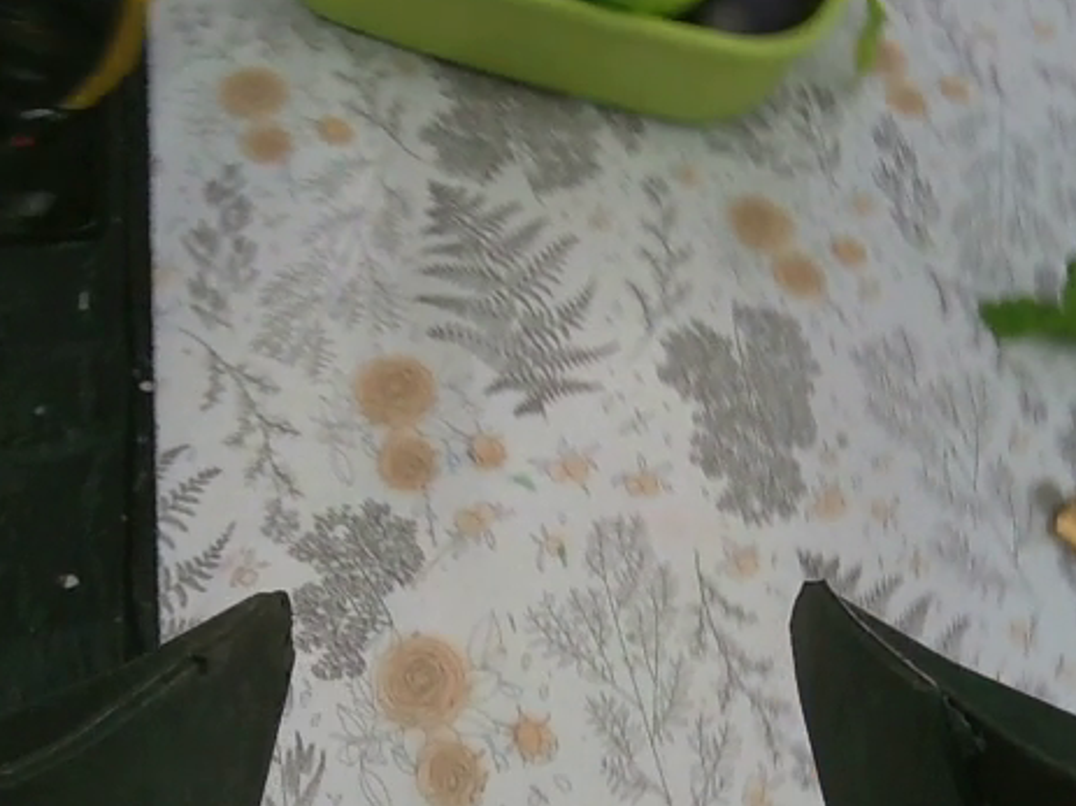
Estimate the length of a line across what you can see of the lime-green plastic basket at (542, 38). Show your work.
Actual size ~ 29.2 cm
Opposite edges: (305, 3), (802, 54)
Apparent size = sqrt((802 - 305)**2 + (54 - 3)**2) = 500 px
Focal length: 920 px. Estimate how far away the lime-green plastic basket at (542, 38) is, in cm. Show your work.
Distance from the camera = focal length * actual size / apparent size = 920 * 29.2 / 500 = 53.7 cm
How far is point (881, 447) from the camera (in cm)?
47.8
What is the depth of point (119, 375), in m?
0.445
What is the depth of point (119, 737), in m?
0.090
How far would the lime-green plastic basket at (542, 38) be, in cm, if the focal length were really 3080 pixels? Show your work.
Distance from the camera = focal length * actual size / apparent size = 3080 * 29.2 / 500 = 179.9 cm
